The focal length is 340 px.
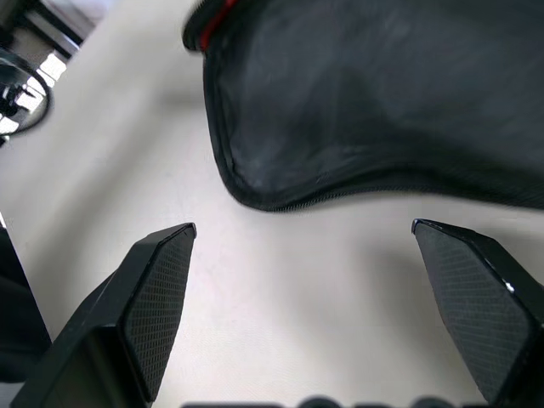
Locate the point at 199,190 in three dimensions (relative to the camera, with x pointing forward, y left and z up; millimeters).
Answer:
(237, 48, 9)

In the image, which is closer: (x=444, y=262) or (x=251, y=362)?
(x=444, y=262)

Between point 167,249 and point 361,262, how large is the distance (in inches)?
3.80

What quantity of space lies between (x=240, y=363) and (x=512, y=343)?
4.93 inches

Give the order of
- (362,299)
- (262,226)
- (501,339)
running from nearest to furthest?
(501,339) → (362,299) → (262,226)

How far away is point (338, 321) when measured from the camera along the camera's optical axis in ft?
0.472

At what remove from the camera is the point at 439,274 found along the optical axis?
0.091m

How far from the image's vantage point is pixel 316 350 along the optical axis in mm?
144

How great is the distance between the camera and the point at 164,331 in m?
0.076

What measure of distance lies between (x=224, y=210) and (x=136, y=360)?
156 millimetres

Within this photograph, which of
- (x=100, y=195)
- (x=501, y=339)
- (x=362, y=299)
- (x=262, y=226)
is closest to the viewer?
(x=501, y=339)

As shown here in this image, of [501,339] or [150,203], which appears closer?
[501,339]

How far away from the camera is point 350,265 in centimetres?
15.2

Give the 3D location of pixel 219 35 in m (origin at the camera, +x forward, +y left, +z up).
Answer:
(0.257, 0.037, 0.130)

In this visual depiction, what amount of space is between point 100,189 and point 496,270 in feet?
0.998

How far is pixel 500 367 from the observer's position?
0.066 metres

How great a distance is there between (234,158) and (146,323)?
0.158 meters

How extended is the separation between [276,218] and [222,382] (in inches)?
3.45

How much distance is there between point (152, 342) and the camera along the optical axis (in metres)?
0.070

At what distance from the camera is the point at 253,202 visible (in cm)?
19.3

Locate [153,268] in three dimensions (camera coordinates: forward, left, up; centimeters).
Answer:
(7.2, 2.4, -1.4)

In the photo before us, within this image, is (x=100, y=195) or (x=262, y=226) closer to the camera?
(x=262, y=226)

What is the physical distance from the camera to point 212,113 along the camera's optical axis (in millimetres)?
242
